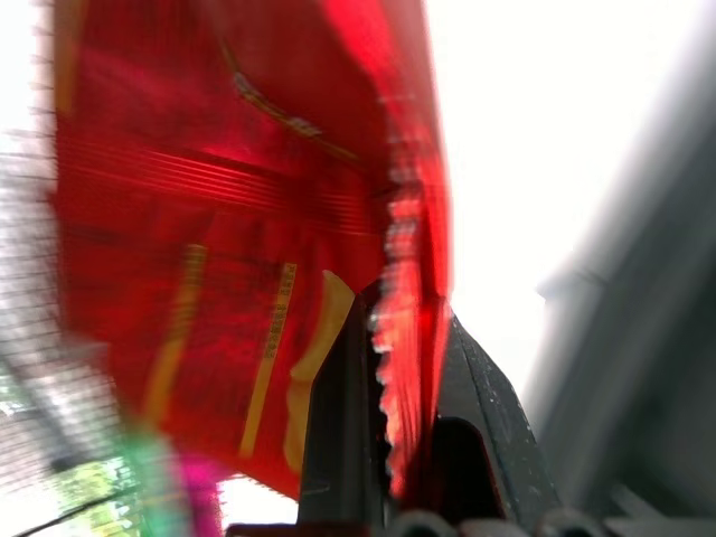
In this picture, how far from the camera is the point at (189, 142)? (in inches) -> 4.6 inches.
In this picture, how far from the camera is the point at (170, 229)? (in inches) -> 4.8 inches.
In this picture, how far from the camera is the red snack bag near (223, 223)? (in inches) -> 4.8 inches.
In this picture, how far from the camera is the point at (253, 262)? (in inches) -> 5.0 inches.
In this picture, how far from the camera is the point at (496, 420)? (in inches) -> 2.5 inches.
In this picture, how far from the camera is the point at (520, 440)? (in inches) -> 2.5 inches.
